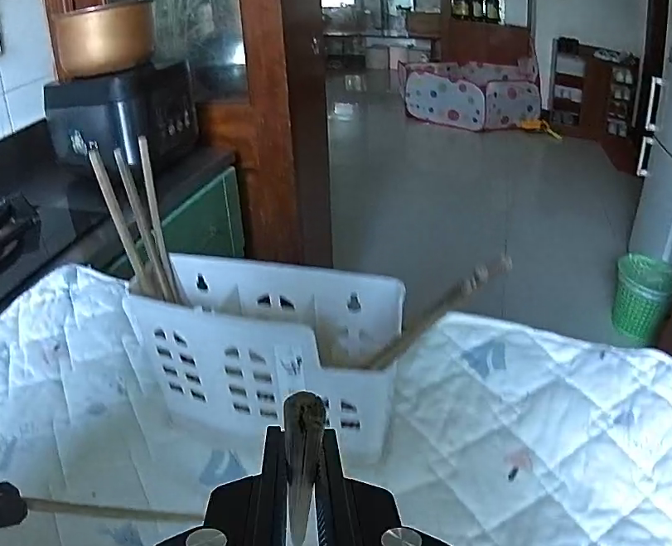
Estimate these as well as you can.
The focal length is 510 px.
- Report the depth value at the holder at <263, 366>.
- About 0.343 m.
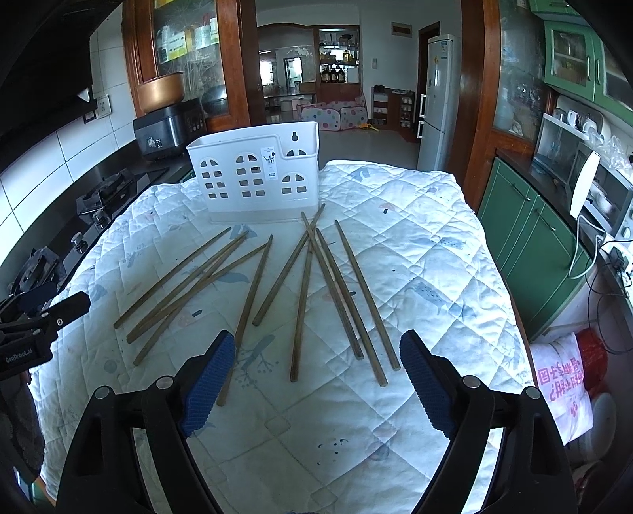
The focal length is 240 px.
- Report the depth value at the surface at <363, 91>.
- About 3.340 m.
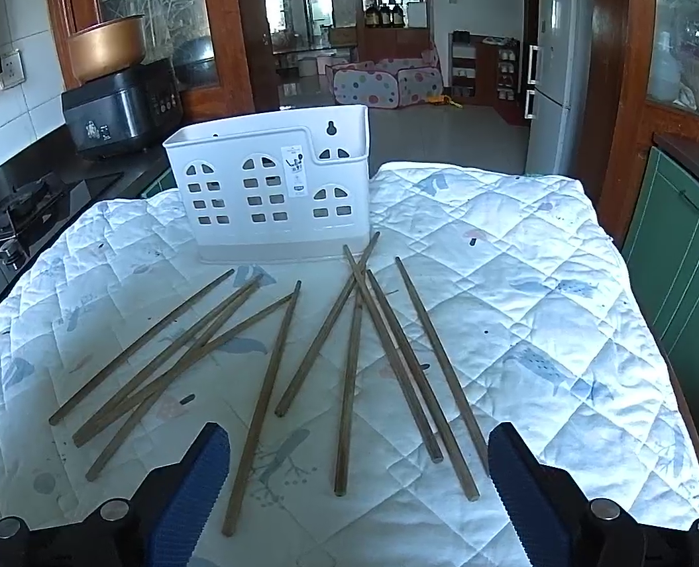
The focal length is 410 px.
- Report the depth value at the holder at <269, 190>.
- About 0.375 m.
